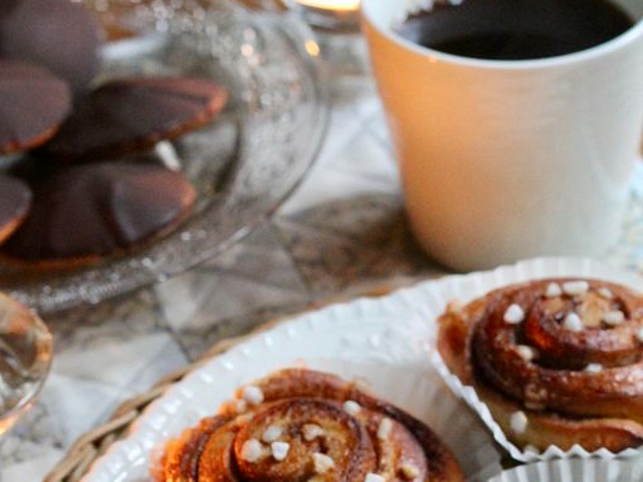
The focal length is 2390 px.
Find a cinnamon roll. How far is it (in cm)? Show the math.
Pixel: (309, 473)
Endpoints: (155, 470), (460, 473)
Apparent span = √((460 - 155)² + (473 - 470)²) = 305 px
True span ≈ 8.4 cm
Depth = focal length × true span / apparent span = 2390 × 8.4 / 305 = 65.8 cm
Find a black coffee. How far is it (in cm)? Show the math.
Pixel: (517, 21)
Endpoints: (398, 26), (629, 19)
Apparent span = √((629 - 398)² + (26 - 19)²) = 231 px
True span ≈ 7.3 cm
Depth = focal length × true span / apparent span = 2390 × 7.3 / 231 = 75.5 cm
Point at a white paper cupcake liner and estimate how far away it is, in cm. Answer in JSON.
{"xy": [401, 395], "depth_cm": 69.8}
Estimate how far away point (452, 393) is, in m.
0.695
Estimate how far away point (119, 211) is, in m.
0.747
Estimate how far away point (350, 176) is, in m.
0.814
